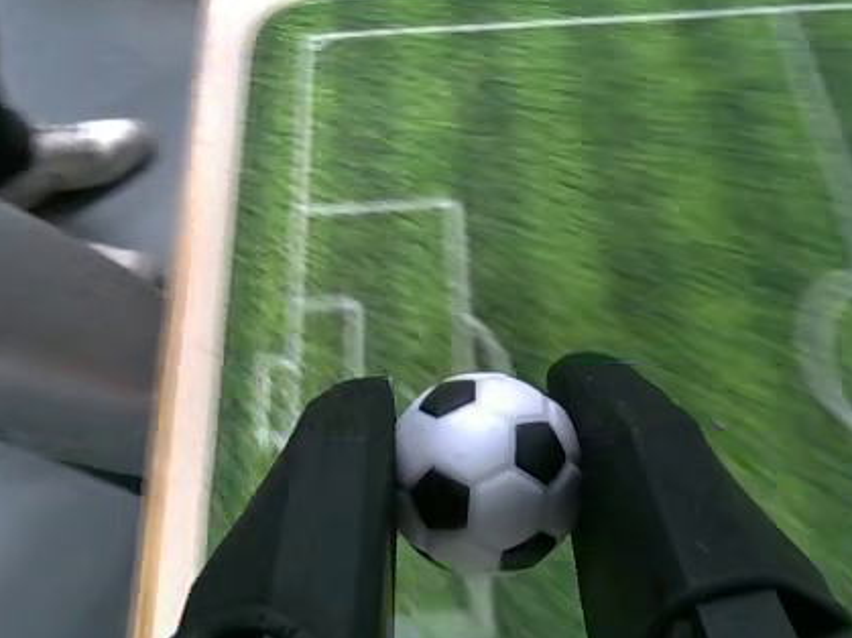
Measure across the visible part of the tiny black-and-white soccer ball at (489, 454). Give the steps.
Real size: about 2.1 cm
Endpoints: (489, 372), (489, 576)
Size in pixels = 576 - 372 = 204 px
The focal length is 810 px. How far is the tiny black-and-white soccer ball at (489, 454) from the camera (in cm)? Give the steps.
Depth = focal length * real size / size in pixels = 810 * 2.1 / 204 = 8.3 cm
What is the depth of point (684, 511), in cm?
6.6
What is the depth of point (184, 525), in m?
0.126
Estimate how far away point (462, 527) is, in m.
0.080
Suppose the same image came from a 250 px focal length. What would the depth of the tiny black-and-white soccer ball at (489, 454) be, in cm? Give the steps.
Depth = focal length * real size / size in pixels = 250 * 2.1 / 204 = 2.6 cm
